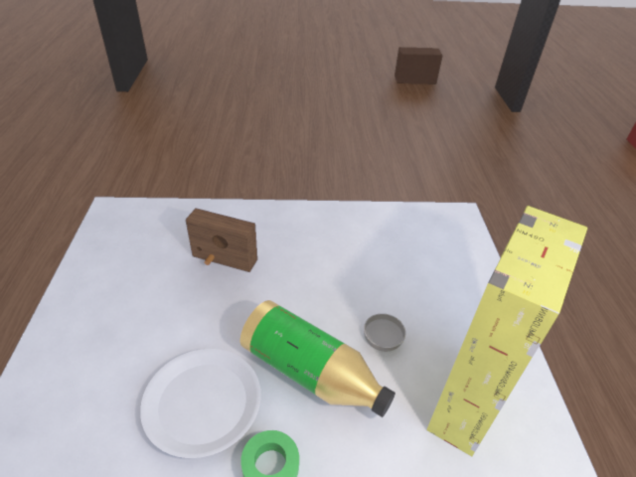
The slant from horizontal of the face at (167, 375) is 29 deg.
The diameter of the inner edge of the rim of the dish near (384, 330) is 5.1cm.
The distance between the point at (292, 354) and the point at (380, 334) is 14.0cm.
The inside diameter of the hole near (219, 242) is 2.4cm.
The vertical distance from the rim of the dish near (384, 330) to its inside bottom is 0.9cm.
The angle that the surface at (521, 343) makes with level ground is 90 deg.
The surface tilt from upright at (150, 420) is 60 deg.
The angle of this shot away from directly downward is 48 deg.
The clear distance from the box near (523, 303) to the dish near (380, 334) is 7.0cm.
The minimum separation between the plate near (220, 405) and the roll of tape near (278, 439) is 1.1cm.
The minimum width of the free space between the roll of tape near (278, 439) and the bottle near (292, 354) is 5.2cm.
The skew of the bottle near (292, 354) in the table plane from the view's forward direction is 58 deg.
